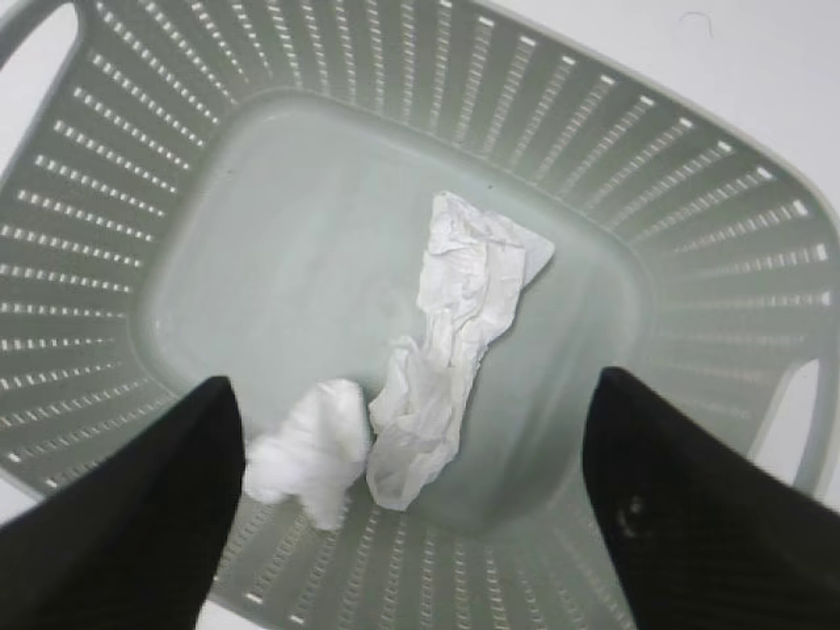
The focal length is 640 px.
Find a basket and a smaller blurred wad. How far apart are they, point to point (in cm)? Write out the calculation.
Basket: pixel (683, 236), depth ≈ 21.3 cm
Smaller blurred wad: pixel (309, 448), depth ≈ 22.5 cm
Gap across the image ≈ 14.5 cm
Depth gap = 22.5 - 21.3 = 1.2 cm
Straight-line distance = √(gap across the image² + depth gap²) = √(14.5² + 1.2²) = 14.5 cm
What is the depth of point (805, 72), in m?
0.249
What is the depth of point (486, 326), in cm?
23.1
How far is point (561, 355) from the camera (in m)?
0.241
